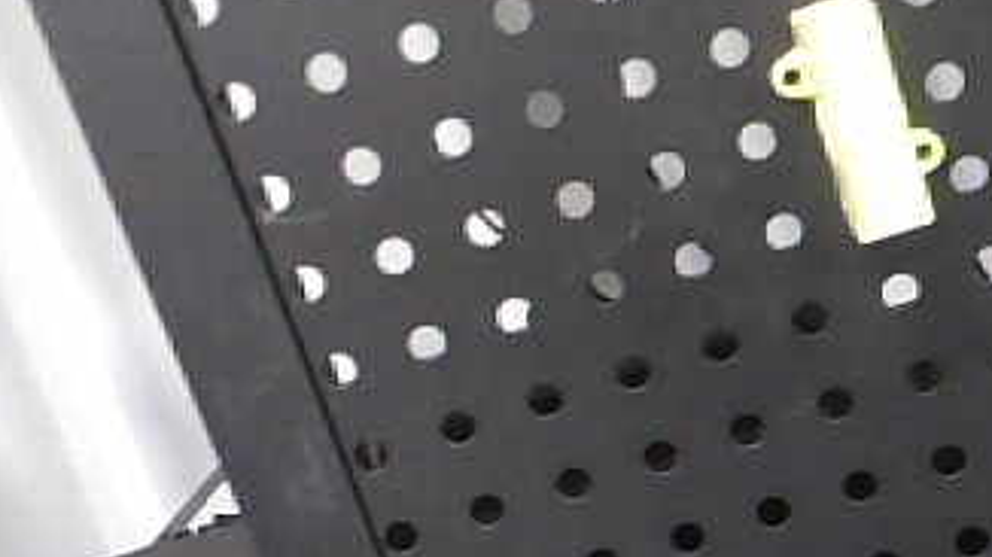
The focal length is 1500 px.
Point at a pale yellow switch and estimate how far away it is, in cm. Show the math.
Position in the image: (859, 120)
Edges: (807, 8), (911, 228)
Size in the image = sqrt((911 - 807)^2 + (228 - 8)^2) = 243 px
Physical size ≈ 3.8 cm
Distance = focal length * physical size / size in the image = 1500 * 3.8 / 243 = 23.5 cm
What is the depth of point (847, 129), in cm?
23.1
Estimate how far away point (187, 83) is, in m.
0.240
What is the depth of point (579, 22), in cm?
23.9
